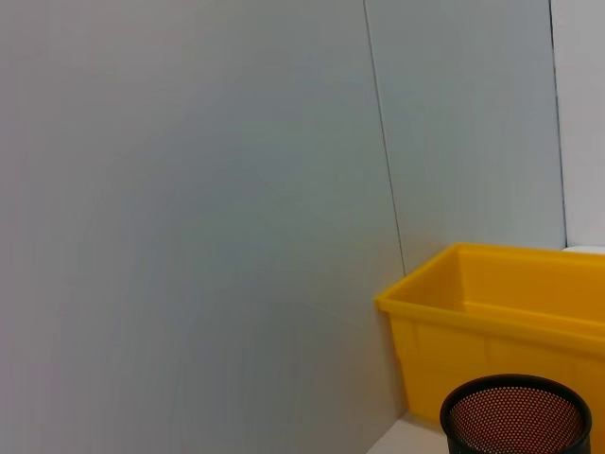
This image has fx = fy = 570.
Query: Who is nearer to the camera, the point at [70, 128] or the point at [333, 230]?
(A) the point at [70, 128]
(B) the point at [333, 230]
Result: A
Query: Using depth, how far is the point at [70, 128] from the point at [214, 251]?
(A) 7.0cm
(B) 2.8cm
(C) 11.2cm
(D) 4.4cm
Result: C
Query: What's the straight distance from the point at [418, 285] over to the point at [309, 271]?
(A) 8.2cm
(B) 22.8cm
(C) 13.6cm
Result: C
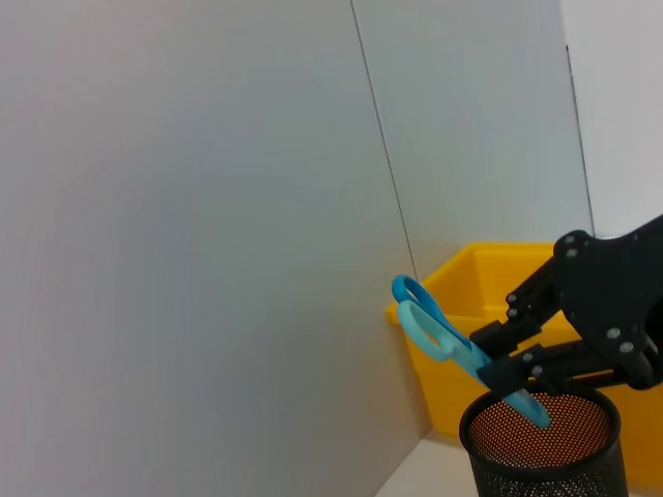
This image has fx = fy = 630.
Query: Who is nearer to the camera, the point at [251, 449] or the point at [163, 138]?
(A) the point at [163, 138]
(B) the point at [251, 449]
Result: A
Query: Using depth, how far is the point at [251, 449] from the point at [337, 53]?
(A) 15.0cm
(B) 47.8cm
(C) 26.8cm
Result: C
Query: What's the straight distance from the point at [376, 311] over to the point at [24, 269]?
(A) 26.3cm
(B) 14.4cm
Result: A
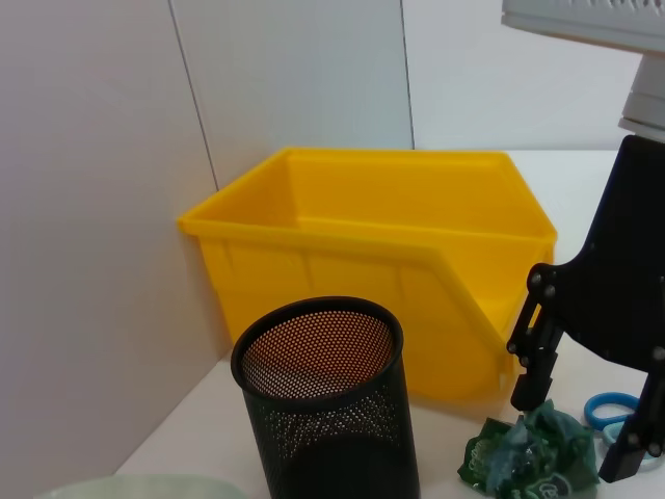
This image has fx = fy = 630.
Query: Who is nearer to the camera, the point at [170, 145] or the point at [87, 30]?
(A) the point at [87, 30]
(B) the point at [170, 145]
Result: A
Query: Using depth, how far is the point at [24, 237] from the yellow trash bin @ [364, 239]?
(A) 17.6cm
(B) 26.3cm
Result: A
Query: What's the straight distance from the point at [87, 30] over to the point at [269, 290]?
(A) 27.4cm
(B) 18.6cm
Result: B
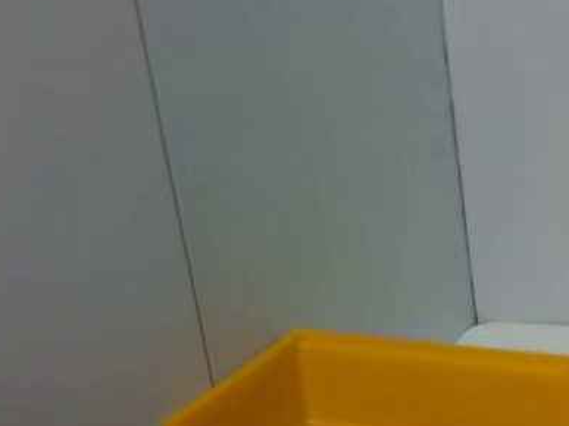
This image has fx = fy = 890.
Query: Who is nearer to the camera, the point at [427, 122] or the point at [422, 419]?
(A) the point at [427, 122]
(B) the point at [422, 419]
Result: B
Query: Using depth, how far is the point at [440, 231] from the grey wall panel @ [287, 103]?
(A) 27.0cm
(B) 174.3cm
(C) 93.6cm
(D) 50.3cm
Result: A
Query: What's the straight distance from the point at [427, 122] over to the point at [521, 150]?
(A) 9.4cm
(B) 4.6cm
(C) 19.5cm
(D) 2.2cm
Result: A
